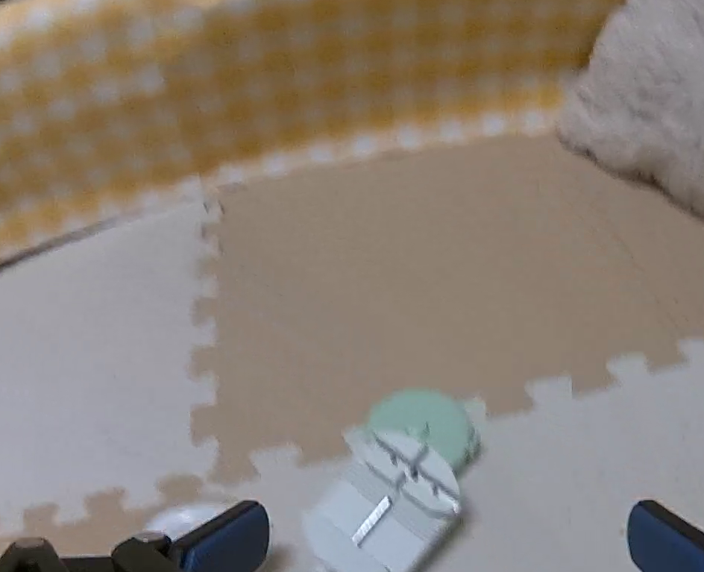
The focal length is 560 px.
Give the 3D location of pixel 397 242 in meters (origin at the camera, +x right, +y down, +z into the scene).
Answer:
(0.032, -0.031, 0.390)

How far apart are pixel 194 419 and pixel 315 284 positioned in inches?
4.78

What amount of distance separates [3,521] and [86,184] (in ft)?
0.985

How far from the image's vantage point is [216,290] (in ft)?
1.253

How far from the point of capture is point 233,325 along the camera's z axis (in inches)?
13.80

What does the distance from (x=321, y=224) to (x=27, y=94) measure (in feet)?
0.908

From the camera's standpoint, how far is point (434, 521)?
20.3cm

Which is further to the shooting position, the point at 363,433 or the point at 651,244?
the point at 651,244

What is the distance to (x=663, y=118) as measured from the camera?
0.358 metres

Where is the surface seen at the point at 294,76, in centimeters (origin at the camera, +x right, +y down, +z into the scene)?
(-5.2, -17.1, 43.0)

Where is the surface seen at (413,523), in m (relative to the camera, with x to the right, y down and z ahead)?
(0.023, 0.094, 0.205)

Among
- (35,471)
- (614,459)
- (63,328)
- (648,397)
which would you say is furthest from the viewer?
(63,328)

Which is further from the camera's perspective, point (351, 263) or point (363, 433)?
point (351, 263)

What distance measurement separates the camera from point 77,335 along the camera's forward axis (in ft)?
1.229

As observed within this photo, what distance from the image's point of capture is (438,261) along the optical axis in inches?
14.46

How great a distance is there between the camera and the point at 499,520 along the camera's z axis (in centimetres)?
22.0

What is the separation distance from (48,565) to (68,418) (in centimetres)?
27.7

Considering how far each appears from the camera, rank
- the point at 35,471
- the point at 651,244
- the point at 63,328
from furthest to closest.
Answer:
the point at 63,328 → the point at 651,244 → the point at 35,471

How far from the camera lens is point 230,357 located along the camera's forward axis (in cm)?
32.9

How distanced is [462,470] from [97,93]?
38.8 cm

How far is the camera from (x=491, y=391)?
0.907 feet

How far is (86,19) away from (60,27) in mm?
23

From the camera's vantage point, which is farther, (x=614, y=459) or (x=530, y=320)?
(x=530, y=320)
